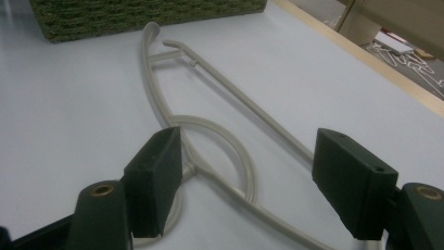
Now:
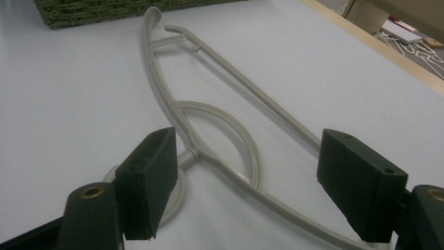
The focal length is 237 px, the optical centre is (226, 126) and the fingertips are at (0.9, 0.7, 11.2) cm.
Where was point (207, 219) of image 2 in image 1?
[203, 233]
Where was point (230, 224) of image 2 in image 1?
[226, 238]
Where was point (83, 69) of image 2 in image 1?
[82, 82]
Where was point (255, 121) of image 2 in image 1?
[250, 135]
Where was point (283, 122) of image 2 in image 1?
[277, 135]
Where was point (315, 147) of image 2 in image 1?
[308, 160]
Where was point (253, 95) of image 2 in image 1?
[248, 109]
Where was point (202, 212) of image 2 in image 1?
[198, 226]
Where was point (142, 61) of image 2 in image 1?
[141, 75]
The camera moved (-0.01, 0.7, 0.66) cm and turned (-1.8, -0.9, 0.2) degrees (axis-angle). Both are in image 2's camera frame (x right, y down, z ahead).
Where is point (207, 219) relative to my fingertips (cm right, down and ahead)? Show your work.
Match in image 1: (203, 233)
Lens distortion: small
Without the rotation = (203, 233) rotated by (1.8, 0.9, -0.2) degrees = (207, 224)
Shift in y = 224 - 219 = 5 px, too small to triangulate
Depth by eye: about 18.2 cm
Right of the camera = (x - centre x) * depth / focal length = (207 - 226) * 18.2 / 237 = -1.5 cm
Down from the camera = (y - centre y) * depth / focal length = (219 - 126) * 18.2 / 237 = 7.1 cm
From the fingertips = (right, down, depth) - fingertips = (-1.5, 7.1, 18.2) - (0.9, 0.7, 11.2) = (-2.4, 6.4, 7.0) cm
Between the fingers? no
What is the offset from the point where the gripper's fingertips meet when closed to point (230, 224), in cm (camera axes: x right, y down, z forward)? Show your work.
Match in image 1: (226, 238)
Lens distortion: small
Without the rotation = (226, 238) rotated by (1.8, 0.9, -0.2) degrees = (230, 229)
Shift in y = 229 - 224 = 5 px, too small to triangulate
Depth by eye: about 18.3 cm
Right of the camera = (x - centre x) * depth / focal length = (230 - 226) * 18.3 / 237 = 0.3 cm
Down from the camera = (y - centre y) * depth / focal length = (224 - 126) * 18.3 / 237 = 7.6 cm
From the fingertips = (right, down, depth) - fingertips = (0.3, 7.6, 18.3) - (0.9, 0.7, 11.2) = (-0.6, 6.9, 7.1) cm
Between the fingers? no
